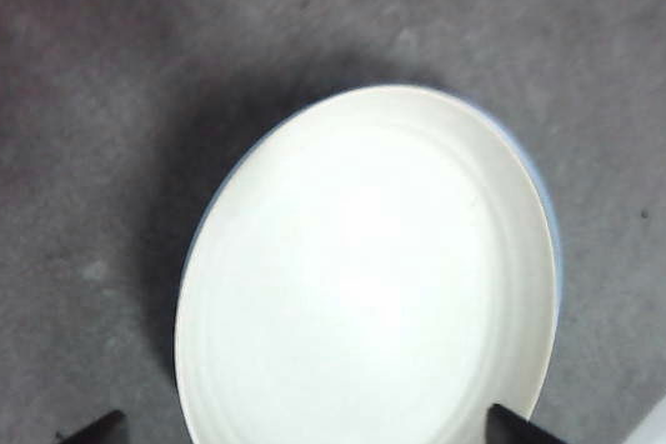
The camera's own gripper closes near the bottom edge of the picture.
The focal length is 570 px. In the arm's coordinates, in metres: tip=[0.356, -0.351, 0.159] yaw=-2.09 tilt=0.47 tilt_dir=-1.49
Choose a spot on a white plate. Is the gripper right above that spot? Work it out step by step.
White plate: at (370, 285)
Going straight down, the gripper lands at: (202, 335)
Error right in the image ≈ 0.085 m
Error up in the image ≈ 0.015 m
Image right, in the arm's axes = (cos(yaw), sin(yaw)) = (cos(-2.09), sin(-2.09)) = (-0.496, -0.868)
Image up, in the arm's axes = (-sin(yaw), cos(yaw)) = (0.868, -0.496)
Move = error right × image right + error up × image up = 0.085 × (-0.496, -0.868) + 0.015 × (0.868, -0.496) = (-0.029, -0.081) m
Target = tip + move = (0.356, -0.351) + (-0.029, -0.081) = (0.327, -0.432) m
Length of the move = √((-0.029)² + (-0.081)²) = 0.086 m
Lined up (within 0.02 m)? 0.086 ≥ 0.02, so no
